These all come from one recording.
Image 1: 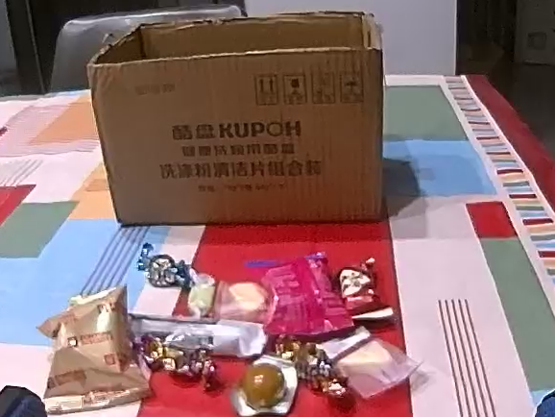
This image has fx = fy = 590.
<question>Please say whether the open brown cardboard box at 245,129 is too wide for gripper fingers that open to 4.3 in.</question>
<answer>Yes</answer>
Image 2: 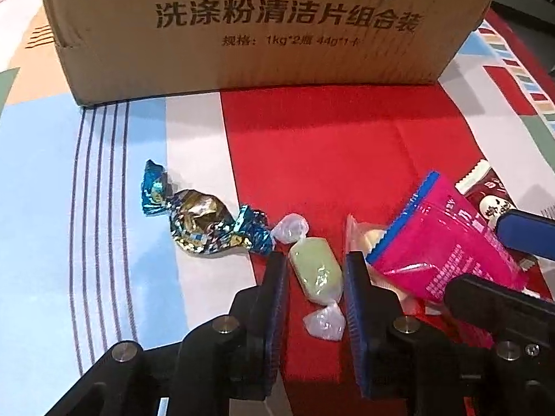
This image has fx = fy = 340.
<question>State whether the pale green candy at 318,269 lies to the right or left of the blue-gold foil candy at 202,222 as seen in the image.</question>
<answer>Right</answer>
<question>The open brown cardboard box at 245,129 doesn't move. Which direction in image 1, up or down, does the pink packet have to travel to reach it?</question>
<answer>Up</answer>
